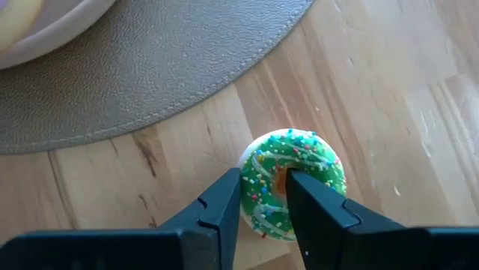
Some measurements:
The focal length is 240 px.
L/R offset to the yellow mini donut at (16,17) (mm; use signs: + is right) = -87
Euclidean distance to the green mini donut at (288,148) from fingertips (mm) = 18
